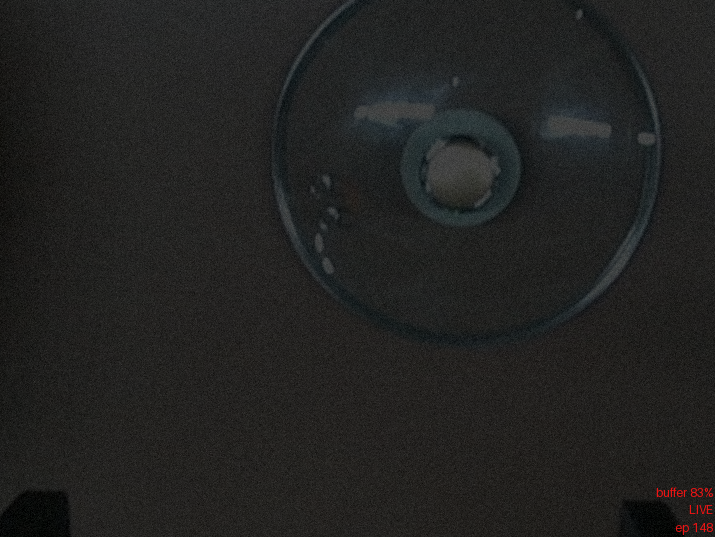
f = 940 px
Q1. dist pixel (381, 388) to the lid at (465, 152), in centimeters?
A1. 17.9 centimetres

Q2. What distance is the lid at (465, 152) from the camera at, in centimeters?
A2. 52.5 centimetres

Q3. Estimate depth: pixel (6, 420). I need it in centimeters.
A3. 65.6 centimetres

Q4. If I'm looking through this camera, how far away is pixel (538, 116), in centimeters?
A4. 56.8 centimetres

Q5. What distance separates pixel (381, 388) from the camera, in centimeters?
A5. 62.1 centimetres

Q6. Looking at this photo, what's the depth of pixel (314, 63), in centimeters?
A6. 57.6 centimetres

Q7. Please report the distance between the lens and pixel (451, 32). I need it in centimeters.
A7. 56.2 centimetres

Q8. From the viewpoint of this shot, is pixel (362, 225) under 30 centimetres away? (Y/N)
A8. N

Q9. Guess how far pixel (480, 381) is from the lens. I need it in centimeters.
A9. 61.2 centimetres

